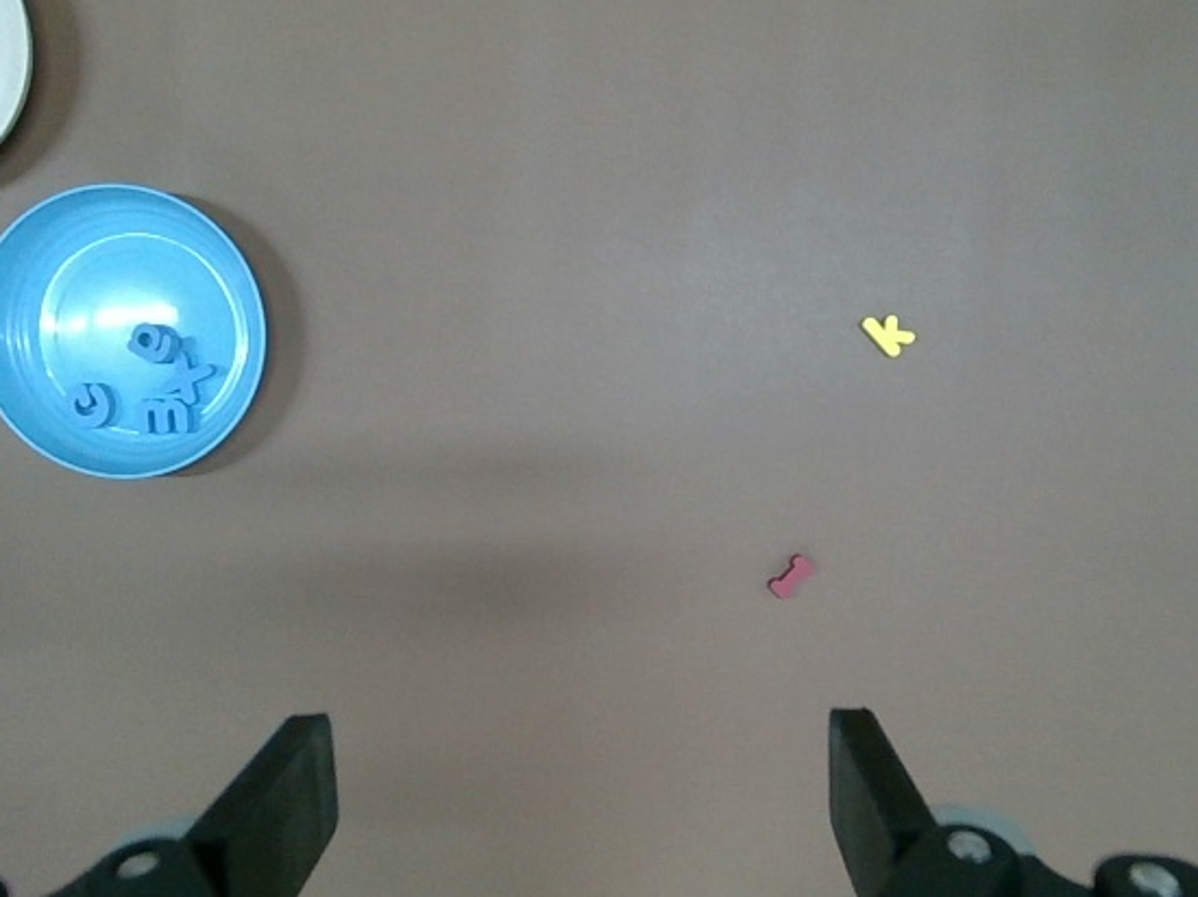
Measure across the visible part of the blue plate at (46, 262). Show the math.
Real size ≈ 19.9 cm
Edges: (118, 183), (118, 477)
Size in pixels = 477 - 183 = 294 px
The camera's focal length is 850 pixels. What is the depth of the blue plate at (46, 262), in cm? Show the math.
Distance from the camera = focal length × real size / size in pixels = 850 × 19.9 / 294 = 57.5 cm
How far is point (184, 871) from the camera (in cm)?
10.2
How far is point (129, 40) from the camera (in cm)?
57.6
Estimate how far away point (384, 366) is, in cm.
59.2
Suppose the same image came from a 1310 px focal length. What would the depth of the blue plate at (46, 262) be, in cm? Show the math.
Distance from the camera = focal length × real size / size in pixels = 1310 × 19.9 / 294 = 88.7 cm
